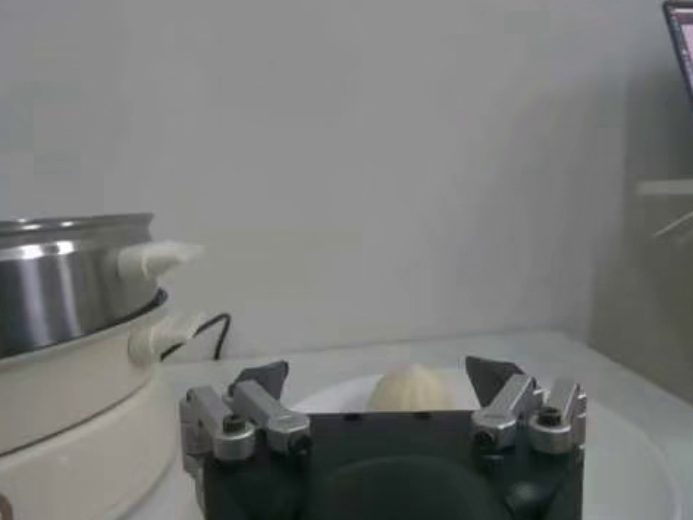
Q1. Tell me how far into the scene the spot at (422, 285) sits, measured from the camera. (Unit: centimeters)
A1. 72 centimeters

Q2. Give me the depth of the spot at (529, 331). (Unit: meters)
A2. 0.75 meters

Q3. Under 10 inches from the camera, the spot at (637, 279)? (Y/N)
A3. N

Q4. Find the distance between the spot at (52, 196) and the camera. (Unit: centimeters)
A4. 64 centimeters

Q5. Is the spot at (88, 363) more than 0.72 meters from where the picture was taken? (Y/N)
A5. N

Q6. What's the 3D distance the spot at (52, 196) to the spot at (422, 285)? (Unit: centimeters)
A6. 52 centimeters

